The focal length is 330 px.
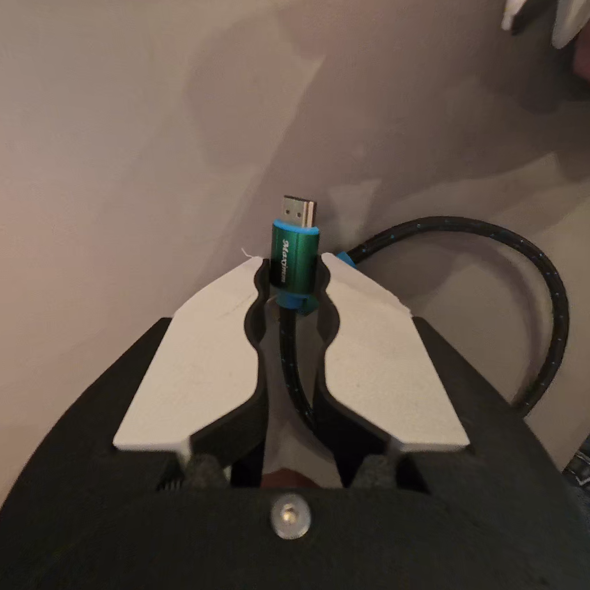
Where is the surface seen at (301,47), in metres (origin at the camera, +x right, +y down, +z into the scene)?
(0.003, -0.105, 0.137)

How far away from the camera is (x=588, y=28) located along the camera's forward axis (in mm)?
130

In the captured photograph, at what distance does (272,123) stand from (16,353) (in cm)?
14.3

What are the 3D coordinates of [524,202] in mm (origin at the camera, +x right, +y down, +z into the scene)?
(120, -49, 172)

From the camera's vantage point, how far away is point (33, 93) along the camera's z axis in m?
0.12

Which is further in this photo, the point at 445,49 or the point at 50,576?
the point at 445,49

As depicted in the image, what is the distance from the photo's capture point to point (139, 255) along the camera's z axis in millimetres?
139

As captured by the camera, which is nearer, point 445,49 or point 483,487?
point 483,487

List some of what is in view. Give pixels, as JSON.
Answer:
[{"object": "braided cable", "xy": [293, 365]}]

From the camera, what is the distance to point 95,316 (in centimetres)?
14.0

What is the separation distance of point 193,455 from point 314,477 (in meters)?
0.13

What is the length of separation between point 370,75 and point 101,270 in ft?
0.47

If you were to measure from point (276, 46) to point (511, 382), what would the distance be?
0.21m

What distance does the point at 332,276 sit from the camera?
110mm

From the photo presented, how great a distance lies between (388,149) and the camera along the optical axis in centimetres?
15.3

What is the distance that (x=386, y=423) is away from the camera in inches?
2.62

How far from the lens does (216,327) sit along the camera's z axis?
0.295 feet
